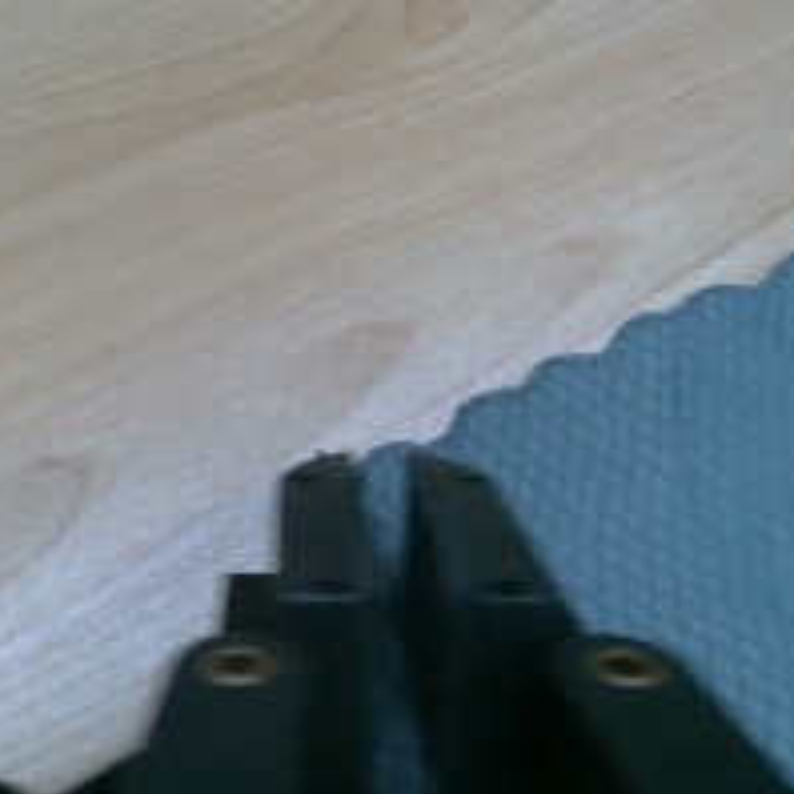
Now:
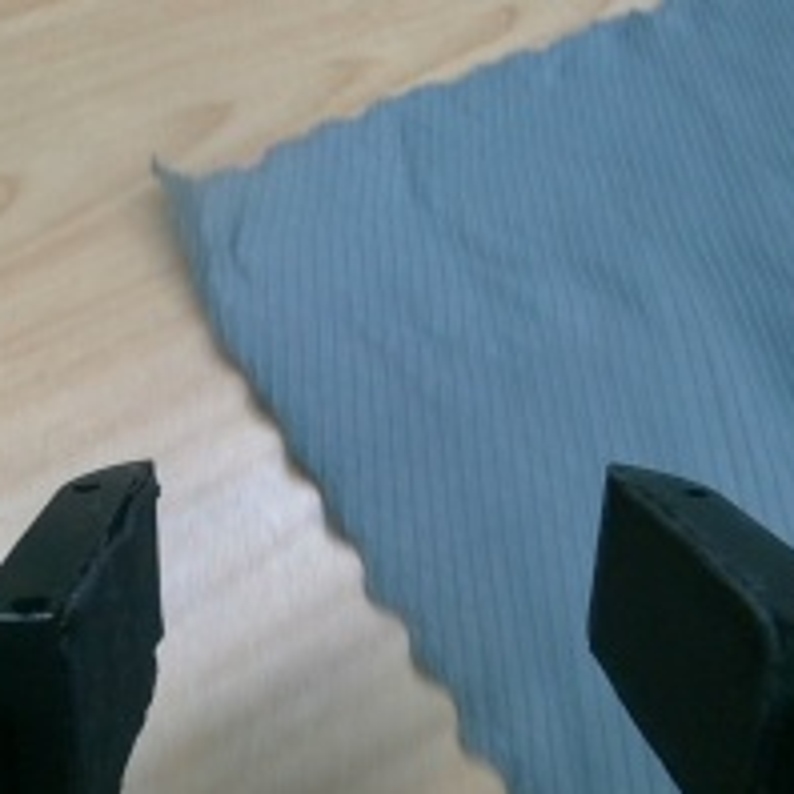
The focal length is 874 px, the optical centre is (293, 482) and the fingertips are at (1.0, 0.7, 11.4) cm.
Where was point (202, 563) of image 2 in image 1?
out of view
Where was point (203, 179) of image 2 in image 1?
[363, 465]
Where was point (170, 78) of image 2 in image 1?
[322, 276]
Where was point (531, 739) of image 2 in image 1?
out of view
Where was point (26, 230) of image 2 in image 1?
[99, 562]
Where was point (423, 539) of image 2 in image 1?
out of view
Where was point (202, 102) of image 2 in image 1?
[367, 320]
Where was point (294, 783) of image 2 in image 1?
out of view
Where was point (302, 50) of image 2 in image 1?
[518, 222]
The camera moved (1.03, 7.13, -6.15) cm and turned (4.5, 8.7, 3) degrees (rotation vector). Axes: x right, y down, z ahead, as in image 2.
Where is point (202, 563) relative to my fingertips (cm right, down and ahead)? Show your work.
Same point in image 1: out of view, so can't triangulate
Depth ~ 14.0 cm
Right of the camera = (x - centre x) * depth / focal length = (202 - 293) * 14.0 / 874 = -1.5 cm
Down from the camera = (y - centre y) * depth / focal length = (563 - 482) * 14.0 / 874 = 1.3 cm
Offset = (right, down, depth) - fingertips = (-1.5, 1.3, 14.0) - (1.0, 0.7, 11.4) = (-2.5, 0.6, 2.6) cm
Between the fingers? no
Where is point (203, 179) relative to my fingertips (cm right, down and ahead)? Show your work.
Same point in image 1: (363, 465)
Lens distortion: small
Without the rotation = (363, 465) rotated by (-4.5, -8.7, -3) degrees = (231, 534)
Disparity in y = 534 - 179 = 355 px
Pixels from centre = 534 - 482 = 52 px
Depth = (focal length * move down - pixels from centre * move ahead) / disparity = (874 * 7.13 - 52 * (-6.15)) / 355 = (6231.62 - (-319.8)) / 355 = 6551.42 / 355 = 18.5 cm
Right of the camera = (x - centre x) * depth / focal length = (203 - 293) * 18.5 / 874 = -1.9 cm
Down from the camera = (y - centre y) * depth / focal length = (179 - 482) * 18.5 / 874 = -6.4 cm
Offset = (right, down, depth) - fingertips = (-1.9, -6.4, 18.5) - (1.0, 0.7, 11.4) = (-2.9, -7.1, 7.1) cm
Between the fingers? no
